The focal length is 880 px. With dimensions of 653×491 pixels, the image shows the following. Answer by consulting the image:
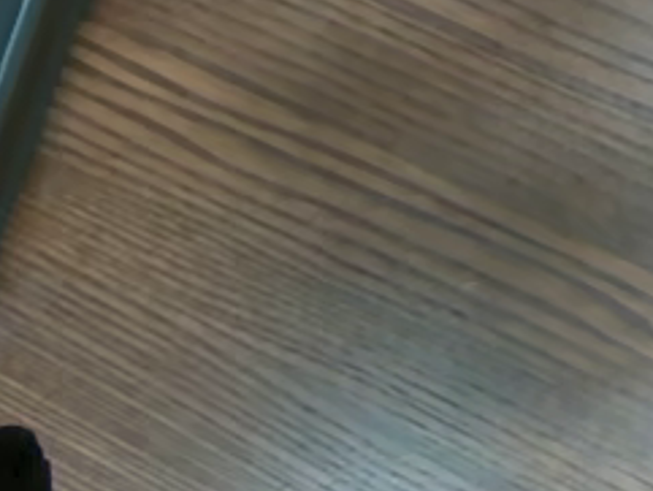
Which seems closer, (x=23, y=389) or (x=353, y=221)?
(x=353, y=221)

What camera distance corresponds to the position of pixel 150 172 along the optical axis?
0.270 meters

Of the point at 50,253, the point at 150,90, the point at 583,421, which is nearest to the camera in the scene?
the point at 583,421

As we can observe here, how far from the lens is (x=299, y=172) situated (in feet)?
0.840

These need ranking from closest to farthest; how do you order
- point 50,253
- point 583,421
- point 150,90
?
point 583,421
point 150,90
point 50,253

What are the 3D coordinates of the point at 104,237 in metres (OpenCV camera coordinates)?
(-0.064, -0.003, 0.279)

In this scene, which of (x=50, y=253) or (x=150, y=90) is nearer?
(x=150, y=90)

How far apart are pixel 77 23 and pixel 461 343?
0.470 ft

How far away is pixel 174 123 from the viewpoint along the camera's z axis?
265mm

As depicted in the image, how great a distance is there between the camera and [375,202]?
250mm

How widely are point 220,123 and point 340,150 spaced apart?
1.41 inches

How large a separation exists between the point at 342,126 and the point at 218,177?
40 mm

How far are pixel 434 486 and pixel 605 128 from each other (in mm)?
115

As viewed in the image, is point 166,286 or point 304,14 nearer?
point 304,14

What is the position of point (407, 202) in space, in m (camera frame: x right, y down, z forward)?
(0.023, -0.012, 0.247)

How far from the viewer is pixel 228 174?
26.3 centimetres

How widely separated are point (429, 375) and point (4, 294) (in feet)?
0.439

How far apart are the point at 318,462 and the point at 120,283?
79mm

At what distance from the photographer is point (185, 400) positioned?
0.282 metres

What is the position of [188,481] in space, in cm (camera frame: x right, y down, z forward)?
(-4.0, 7.1, 28.8)

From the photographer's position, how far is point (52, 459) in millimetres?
301

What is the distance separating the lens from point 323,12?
24.4cm

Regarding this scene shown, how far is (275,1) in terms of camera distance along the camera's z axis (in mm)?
248
